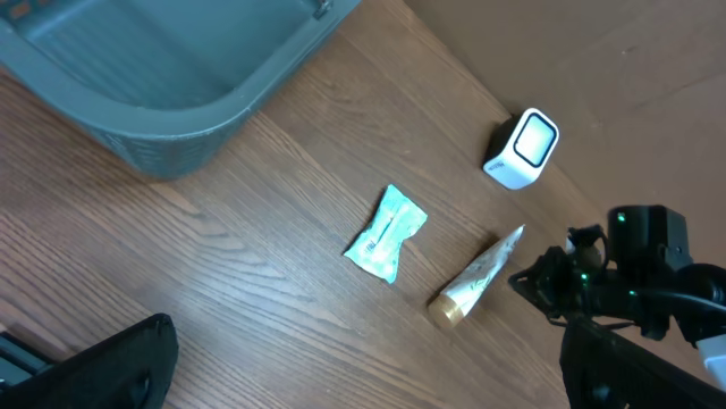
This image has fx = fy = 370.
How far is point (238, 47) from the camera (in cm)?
52.7
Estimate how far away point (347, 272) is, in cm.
52.9
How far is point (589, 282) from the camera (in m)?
0.440
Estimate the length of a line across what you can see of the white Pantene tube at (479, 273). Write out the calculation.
True span ≈ 4.5 cm
Opposite edges: (470, 264), (489, 283)
Span in pixels = sqrt((489 - 470)^2 + (283 - 264)^2) = 27 px
